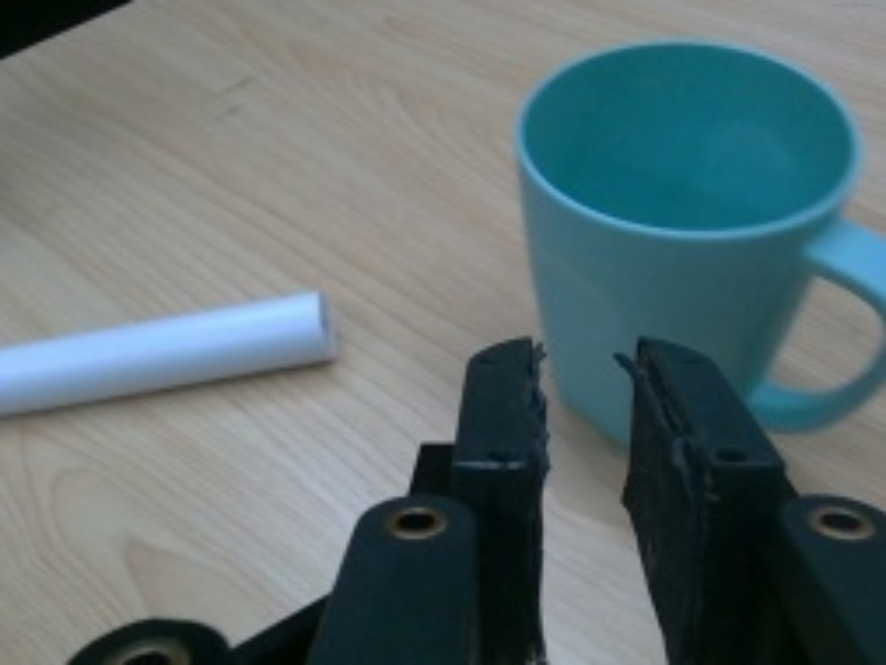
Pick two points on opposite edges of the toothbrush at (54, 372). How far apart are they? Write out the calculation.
Actual size ≈ 2.2 cm
Edge pixels: (49, 341), (60, 403)
Size in pixels = √((60 - 49)² + (403 - 341)²) = 63 px
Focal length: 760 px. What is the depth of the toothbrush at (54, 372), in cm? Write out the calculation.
Distance = focal length × actual size / size in pixels = 760 × 2.2 / 63 = 26.5 cm
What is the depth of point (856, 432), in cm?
24.9
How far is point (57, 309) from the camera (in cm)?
31.1
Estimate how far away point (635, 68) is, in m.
0.225
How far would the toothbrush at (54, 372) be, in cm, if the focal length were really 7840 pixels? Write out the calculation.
Distance = focal length × actual size / size in pixels = 7840 × 2.2 / 63 = 273.8 cm
